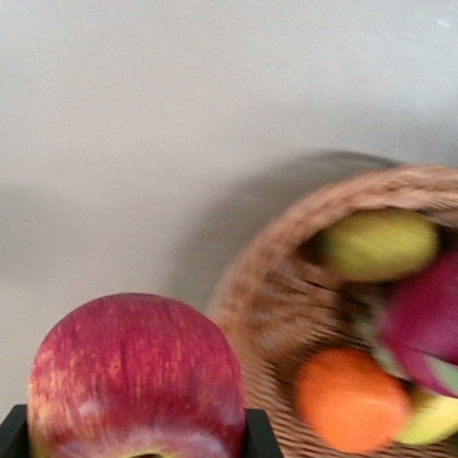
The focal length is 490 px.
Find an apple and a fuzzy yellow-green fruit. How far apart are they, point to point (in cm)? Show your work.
Apple: pixel (136, 404), depth ≈ 12.8 cm
Fuzzy yellow-green fruit: pixel (389, 244), depth ≈ 28.9 cm
Difference in the image plane ≈ 14.8 cm
Depth difference = 28.9 - 12.8 = 16.1 cm
Straight-line distance = √(difference in the image plane² + depth difference²) = √(14.8² + 16.1²) = 21.9 cm
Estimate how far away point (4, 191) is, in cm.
34.6
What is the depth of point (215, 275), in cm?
37.2
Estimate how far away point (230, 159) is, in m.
0.338
